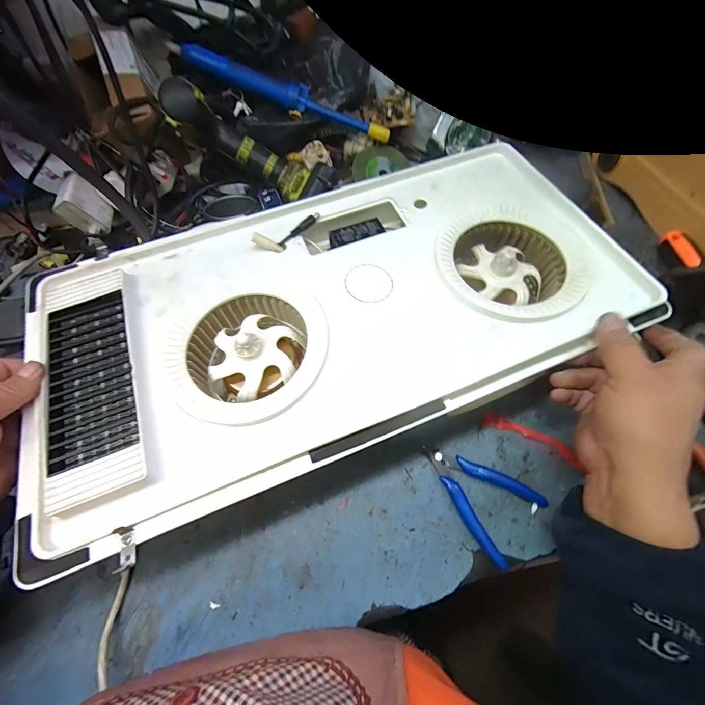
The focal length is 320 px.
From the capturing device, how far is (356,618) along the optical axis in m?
0.286

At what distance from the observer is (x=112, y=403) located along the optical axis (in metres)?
0.284

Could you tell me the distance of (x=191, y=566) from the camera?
30.7 centimetres

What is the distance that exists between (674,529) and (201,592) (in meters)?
0.383

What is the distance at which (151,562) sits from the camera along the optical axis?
30.8cm

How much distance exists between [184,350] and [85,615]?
0.846 ft

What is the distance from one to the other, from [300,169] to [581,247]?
338 mm

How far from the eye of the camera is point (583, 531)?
0.825ft

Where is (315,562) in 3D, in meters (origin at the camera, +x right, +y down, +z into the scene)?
(-0.035, 0.202, 0.305)

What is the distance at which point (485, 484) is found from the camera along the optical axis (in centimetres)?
33.2

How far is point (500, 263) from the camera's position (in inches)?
13.43

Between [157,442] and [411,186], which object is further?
[411,186]

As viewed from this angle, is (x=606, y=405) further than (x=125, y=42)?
No

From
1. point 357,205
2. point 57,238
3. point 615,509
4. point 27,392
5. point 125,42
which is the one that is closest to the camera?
point 615,509

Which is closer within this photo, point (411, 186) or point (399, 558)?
point (399, 558)

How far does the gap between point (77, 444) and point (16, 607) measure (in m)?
0.141

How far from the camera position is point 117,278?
0.322 metres

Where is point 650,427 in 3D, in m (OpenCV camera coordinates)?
(0.216, 0.054, 0.231)

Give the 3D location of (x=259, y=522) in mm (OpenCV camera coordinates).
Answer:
(-95, 172, 322)

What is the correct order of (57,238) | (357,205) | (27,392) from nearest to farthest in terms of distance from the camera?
(27,392), (357,205), (57,238)

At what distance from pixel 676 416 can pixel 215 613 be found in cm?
40.9

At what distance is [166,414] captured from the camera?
10.57 inches

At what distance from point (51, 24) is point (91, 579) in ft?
2.114
